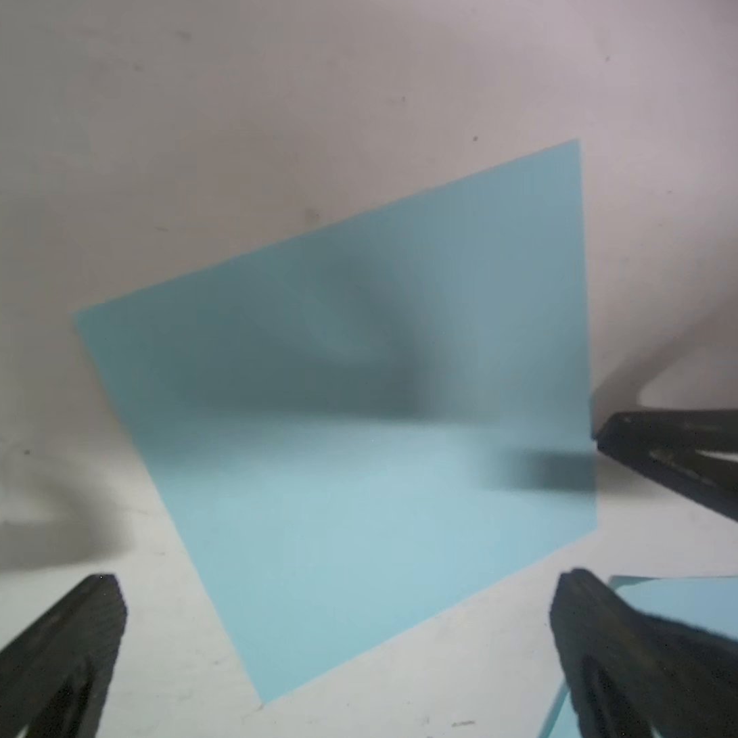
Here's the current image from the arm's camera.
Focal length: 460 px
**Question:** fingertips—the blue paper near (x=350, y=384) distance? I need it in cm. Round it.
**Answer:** 4 centimeters

